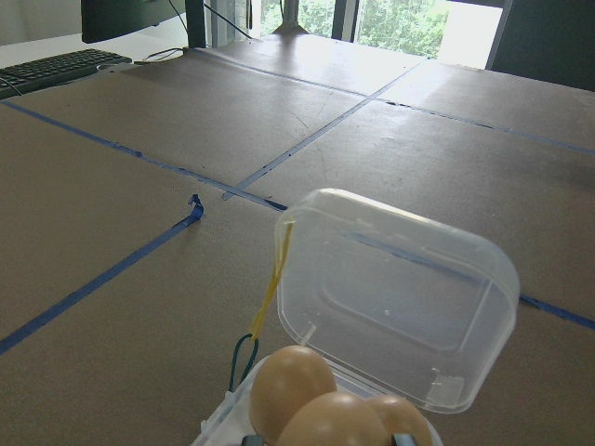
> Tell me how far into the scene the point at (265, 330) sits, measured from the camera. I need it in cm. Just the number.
29.9
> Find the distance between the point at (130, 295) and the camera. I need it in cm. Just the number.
31.6
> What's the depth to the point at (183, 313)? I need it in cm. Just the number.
30.6
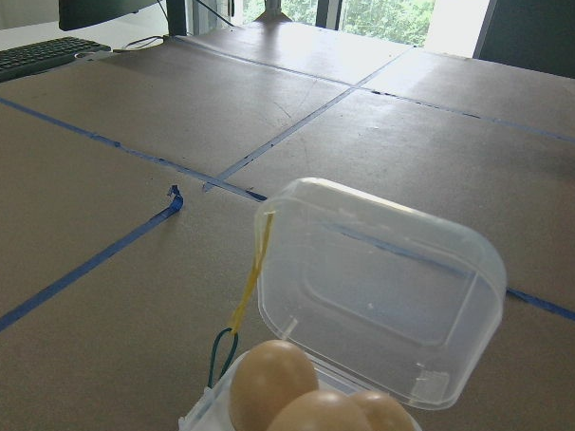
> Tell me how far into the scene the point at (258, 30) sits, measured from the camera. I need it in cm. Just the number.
105.9
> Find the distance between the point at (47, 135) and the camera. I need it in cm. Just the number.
50.4
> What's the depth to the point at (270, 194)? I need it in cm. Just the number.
43.9
